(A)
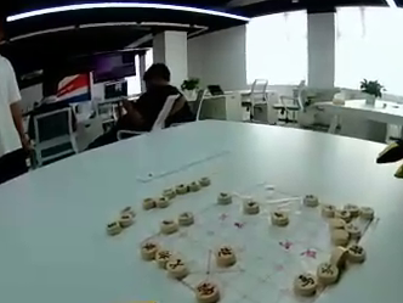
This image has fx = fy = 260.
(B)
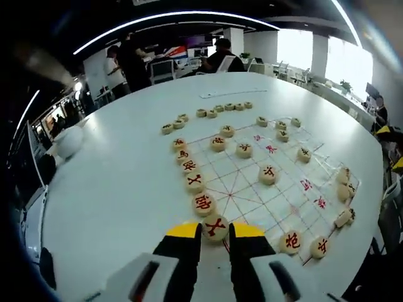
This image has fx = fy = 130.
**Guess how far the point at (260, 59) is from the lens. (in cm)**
The depth is 296 centimeters.

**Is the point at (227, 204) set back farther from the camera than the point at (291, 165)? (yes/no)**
No

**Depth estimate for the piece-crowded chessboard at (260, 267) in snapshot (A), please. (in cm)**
Roughly 28 centimeters.

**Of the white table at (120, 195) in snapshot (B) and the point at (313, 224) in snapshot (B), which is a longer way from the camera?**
The white table at (120, 195) in snapshot (B) lies farther out.

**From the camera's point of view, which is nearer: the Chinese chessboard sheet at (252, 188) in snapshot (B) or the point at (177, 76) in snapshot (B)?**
Going with the Chinese chessboard sheet at (252, 188) in snapshot (B).

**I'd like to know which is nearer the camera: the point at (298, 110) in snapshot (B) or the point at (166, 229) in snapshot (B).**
The point at (166, 229) in snapshot (B) is nearer.

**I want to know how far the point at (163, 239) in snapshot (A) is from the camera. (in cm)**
Around 37 centimeters.

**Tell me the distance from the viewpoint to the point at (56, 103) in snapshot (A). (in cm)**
Approximately 235 centimeters.

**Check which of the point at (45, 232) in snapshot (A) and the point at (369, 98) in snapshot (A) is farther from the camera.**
The point at (369, 98) in snapshot (A) lies farther out.

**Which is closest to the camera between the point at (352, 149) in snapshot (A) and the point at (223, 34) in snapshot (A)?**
The point at (352, 149) in snapshot (A) is in front.

